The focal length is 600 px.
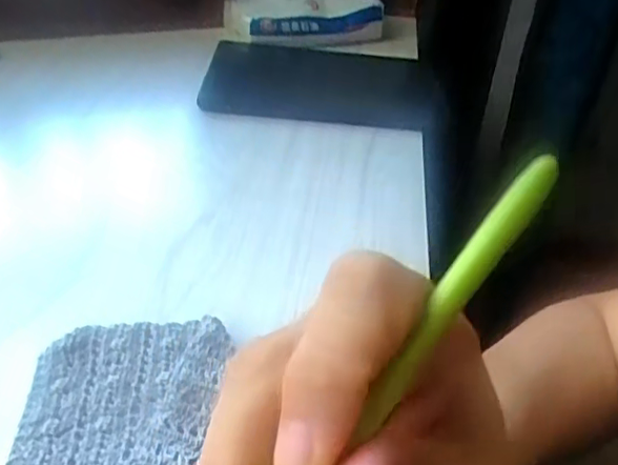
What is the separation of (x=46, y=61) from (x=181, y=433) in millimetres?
623

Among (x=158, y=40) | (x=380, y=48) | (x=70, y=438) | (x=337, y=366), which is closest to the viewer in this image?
(x=337, y=366)

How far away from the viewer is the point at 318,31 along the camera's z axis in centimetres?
71.3

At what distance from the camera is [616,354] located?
30.3cm

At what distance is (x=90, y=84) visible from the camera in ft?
2.562

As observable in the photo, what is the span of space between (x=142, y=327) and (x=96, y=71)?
0.515 metres

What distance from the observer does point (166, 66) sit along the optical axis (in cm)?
71.4

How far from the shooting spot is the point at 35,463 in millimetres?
268

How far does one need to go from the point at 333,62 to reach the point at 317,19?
6.1 cm

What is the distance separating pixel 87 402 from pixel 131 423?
26 millimetres

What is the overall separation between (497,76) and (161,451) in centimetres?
67.7

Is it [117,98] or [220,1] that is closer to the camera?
[220,1]

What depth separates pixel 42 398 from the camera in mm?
294

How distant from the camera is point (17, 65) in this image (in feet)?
2.524

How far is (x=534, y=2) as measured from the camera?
74.2 centimetres

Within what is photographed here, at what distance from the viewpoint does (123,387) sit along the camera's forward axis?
30.4 centimetres

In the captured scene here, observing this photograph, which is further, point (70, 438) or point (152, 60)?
point (152, 60)

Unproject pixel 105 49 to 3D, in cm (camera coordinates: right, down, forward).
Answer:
(-23.8, -21.4, 71.2)

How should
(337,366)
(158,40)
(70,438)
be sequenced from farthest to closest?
(158,40), (70,438), (337,366)

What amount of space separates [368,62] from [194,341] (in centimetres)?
47.5

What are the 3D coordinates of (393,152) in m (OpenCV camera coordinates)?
(0.076, -0.072, 0.537)

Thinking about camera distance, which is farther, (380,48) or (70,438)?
(380,48)

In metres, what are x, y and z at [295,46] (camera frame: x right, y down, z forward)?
(-0.015, -0.214, 0.695)
